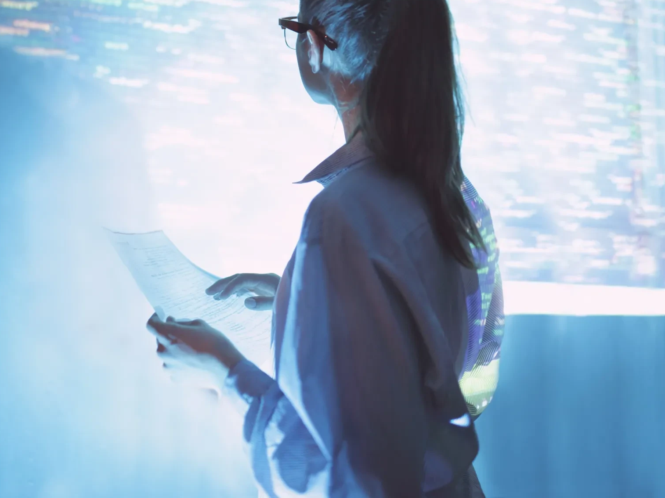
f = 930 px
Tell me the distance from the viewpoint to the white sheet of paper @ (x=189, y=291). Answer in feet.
4.4 feet
